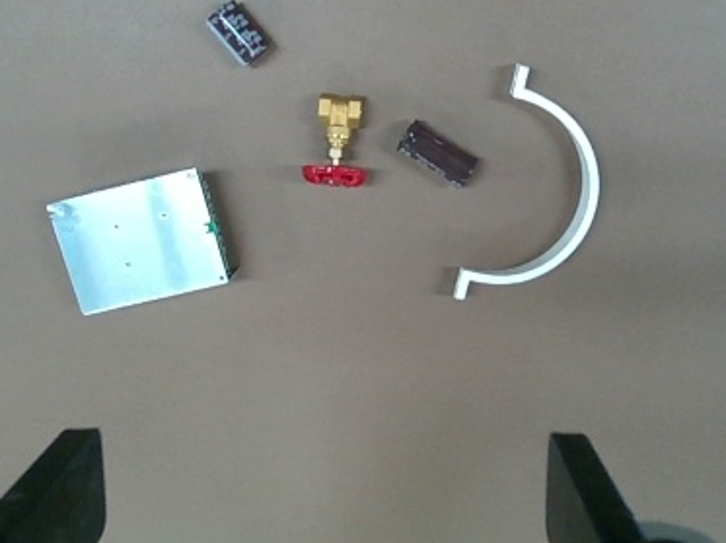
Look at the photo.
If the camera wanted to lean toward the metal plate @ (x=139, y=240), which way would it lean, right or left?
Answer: left
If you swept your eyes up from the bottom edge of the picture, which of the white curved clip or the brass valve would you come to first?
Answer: the white curved clip
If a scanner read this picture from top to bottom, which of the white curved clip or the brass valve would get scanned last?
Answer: the white curved clip
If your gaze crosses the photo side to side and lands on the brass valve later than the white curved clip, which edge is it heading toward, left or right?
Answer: left
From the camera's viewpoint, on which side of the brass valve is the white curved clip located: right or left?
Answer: right
